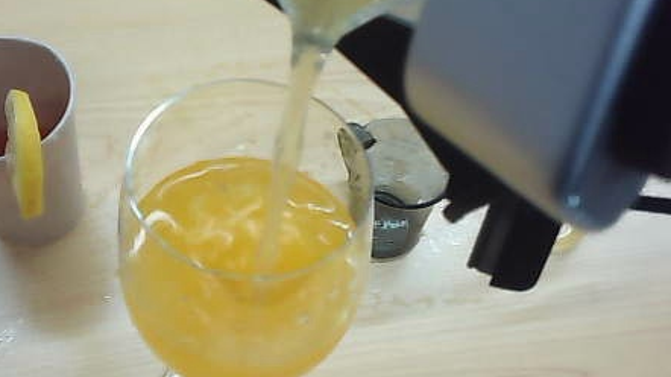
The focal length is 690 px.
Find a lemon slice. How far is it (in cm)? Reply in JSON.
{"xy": [25, 155], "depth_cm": 27.1}
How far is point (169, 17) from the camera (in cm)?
48.2
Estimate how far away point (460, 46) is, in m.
0.070
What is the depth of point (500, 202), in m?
0.164
